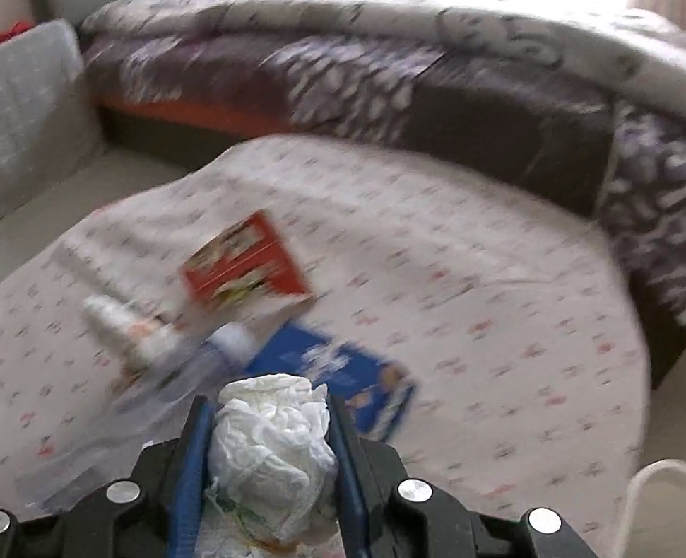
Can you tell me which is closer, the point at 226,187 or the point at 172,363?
the point at 172,363

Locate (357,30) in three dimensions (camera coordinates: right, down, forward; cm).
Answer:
(4.4, -45.3, 70.6)

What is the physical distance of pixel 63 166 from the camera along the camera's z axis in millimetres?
1173

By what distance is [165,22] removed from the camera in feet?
3.472

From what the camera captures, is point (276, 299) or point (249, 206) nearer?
point (276, 299)

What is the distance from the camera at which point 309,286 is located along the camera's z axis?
1.104 ft

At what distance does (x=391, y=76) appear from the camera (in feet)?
1.838

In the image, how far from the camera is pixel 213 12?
0.939m

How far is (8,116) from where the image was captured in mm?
953

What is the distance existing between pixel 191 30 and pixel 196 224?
85.6cm

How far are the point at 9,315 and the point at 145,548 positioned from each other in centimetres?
42.6

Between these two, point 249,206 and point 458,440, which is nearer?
point 458,440

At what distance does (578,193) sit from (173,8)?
1422mm

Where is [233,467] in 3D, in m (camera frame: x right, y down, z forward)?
(-0.023, 0.041, 0.086)

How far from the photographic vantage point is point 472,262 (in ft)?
1.209

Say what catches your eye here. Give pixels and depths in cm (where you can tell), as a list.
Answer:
- red snack packet (246,267): 32.1 cm
- flat blue box (349,373): 27.3 cm
- crumpled white tissue wad (268,472): 8.5 cm
- clear plastic bottle (165,394)

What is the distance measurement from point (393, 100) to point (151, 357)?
0.464m

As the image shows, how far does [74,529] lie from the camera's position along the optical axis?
5.4cm
